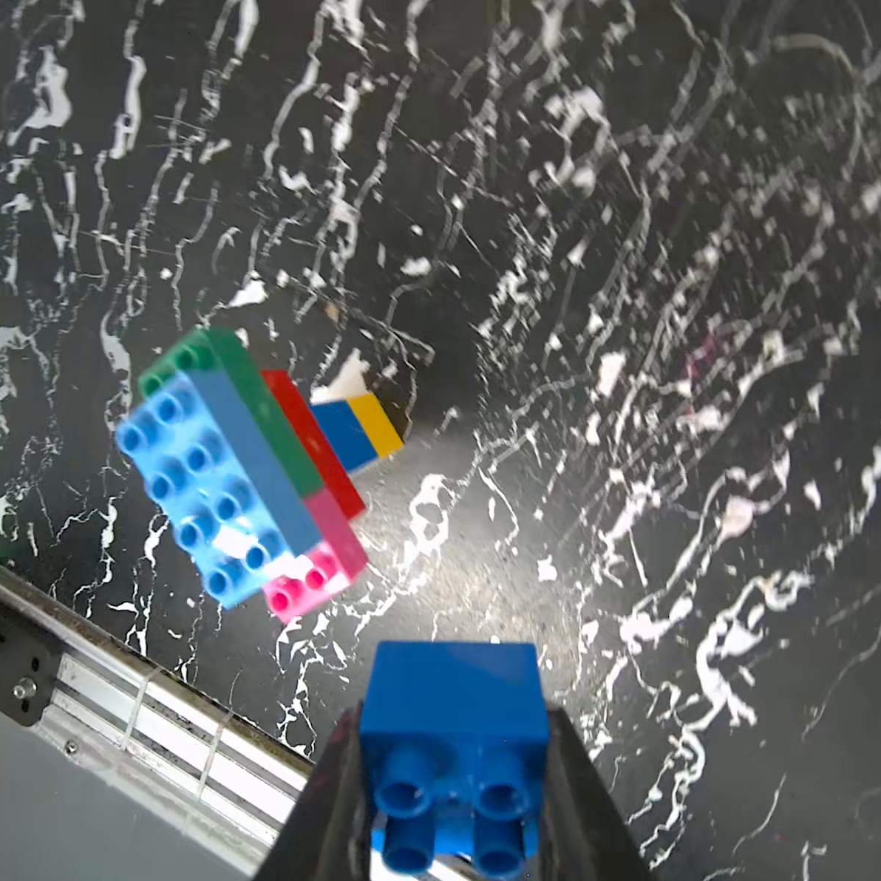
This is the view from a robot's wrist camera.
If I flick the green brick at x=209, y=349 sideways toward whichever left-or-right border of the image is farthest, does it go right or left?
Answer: Right.
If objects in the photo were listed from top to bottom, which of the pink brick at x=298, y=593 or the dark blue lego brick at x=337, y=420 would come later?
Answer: The pink brick.
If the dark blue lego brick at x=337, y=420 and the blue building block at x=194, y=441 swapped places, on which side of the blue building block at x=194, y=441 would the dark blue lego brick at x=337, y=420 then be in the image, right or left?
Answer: Left.
